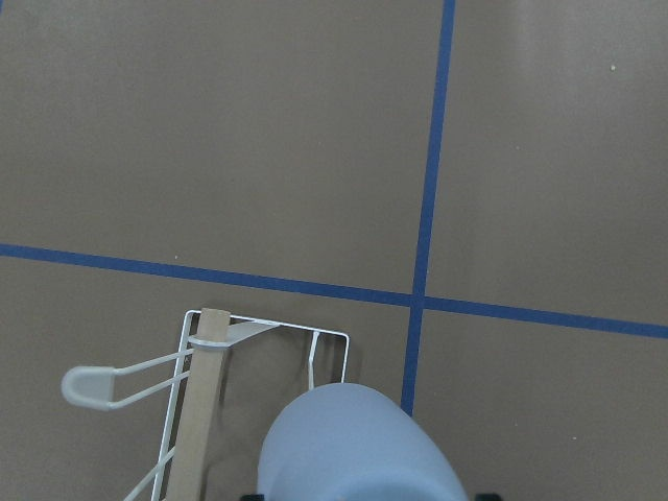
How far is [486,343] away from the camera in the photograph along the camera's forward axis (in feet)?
1.256

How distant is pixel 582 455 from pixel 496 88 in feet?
0.984

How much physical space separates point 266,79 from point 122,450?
12.84 inches

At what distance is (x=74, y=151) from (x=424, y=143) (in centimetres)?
29.7

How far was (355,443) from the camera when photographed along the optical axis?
17.5 centimetres

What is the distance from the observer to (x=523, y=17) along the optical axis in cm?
40.8

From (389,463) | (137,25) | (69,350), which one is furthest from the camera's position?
(137,25)

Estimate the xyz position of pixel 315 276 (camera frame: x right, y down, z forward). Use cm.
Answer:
(-1.5, 1.9, 39.4)

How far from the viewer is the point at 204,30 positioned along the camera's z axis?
420 mm

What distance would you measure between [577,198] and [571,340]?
114 mm

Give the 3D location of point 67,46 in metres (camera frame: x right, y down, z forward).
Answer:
(-0.235, -0.182, 0.425)

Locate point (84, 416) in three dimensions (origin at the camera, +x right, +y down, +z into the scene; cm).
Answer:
(-20.2, 13.3, 39.0)

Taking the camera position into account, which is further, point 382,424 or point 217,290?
point 217,290

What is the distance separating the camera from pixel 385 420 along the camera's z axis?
0.194m

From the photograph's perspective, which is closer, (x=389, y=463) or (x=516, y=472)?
(x=389, y=463)

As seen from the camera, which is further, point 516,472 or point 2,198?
point 2,198

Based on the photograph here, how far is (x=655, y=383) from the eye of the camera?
14.72 inches

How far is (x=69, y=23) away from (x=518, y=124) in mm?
399

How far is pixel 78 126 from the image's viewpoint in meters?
0.416

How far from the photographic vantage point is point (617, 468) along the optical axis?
0.369m

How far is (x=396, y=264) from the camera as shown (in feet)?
1.286

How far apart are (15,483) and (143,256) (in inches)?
8.24

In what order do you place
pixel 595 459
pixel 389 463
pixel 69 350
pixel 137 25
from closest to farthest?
pixel 389 463 < pixel 595 459 < pixel 69 350 < pixel 137 25
